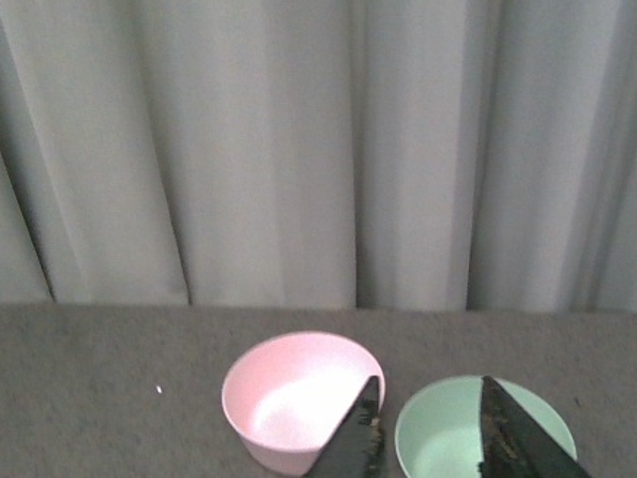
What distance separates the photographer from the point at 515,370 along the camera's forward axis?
0.498 meters

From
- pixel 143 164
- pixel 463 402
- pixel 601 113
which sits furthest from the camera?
pixel 143 164

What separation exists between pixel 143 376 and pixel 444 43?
0.377 metres

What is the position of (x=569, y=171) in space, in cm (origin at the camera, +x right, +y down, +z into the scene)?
(22.5, -6.1, 50.7)

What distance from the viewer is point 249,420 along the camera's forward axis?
1.474 ft

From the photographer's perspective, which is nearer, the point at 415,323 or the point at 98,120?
the point at 98,120

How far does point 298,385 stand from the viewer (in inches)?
19.13

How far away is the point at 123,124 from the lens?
50.8 centimetres

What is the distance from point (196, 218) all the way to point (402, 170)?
0.663 feet

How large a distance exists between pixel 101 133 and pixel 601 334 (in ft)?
1.598

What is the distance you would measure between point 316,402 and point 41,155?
1.067 ft

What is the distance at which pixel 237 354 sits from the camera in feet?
1.758

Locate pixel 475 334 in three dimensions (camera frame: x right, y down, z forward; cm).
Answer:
(15.1, 9.1, 54.4)

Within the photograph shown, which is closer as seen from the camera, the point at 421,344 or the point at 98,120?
the point at 98,120

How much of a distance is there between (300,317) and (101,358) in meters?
0.185

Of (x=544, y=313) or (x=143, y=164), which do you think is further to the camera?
(x=544, y=313)

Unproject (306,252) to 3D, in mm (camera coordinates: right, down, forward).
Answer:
(-11, 13, 562)

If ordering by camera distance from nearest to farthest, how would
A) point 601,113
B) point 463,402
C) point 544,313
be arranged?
1. point 463,402
2. point 601,113
3. point 544,313

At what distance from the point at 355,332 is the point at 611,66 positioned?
32.2 cm

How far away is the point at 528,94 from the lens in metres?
0.501

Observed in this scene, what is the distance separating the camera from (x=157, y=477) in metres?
0.424

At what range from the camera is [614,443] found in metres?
0.419

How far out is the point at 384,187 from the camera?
547mm
